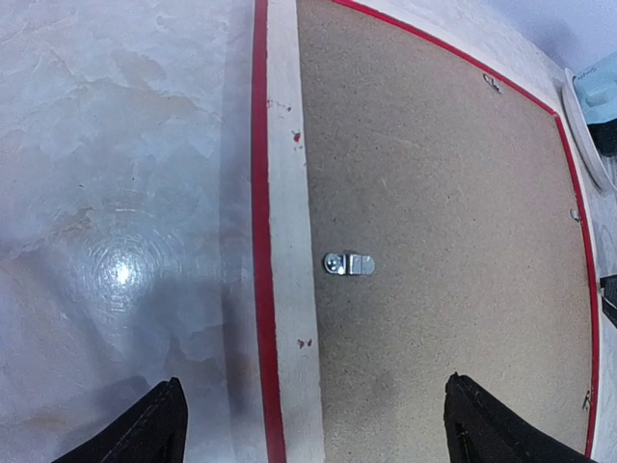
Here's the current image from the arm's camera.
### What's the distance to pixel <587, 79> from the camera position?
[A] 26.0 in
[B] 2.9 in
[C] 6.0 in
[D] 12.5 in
[D] 12.5 in

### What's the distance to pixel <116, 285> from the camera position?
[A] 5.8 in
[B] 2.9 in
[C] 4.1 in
[C] 4.1 in

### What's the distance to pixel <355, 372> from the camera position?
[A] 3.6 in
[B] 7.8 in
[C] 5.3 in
[C] 5.3 in

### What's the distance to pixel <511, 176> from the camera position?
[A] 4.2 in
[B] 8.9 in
[B] 8.9 in

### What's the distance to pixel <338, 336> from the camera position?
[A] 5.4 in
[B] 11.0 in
[A] 5.4 in

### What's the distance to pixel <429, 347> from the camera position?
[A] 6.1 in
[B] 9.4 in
[A] 6.1 in

